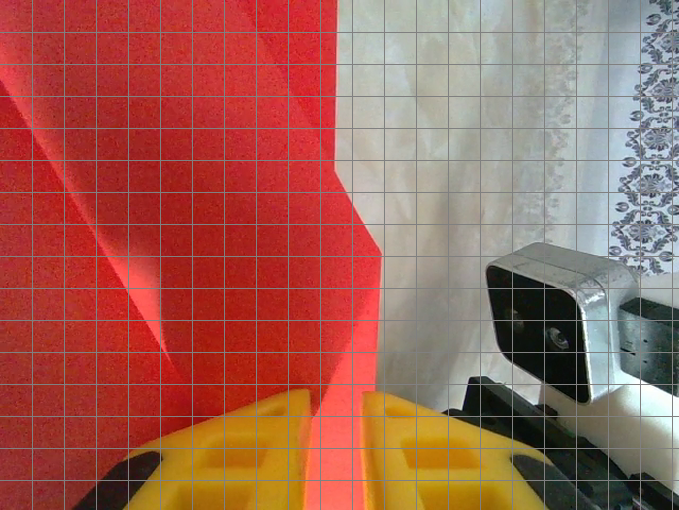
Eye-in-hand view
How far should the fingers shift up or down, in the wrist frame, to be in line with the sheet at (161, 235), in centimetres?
4.6 centimetres up.

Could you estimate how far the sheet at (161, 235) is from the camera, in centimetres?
About 6.7 centimetres.

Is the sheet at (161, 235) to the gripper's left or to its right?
Left.

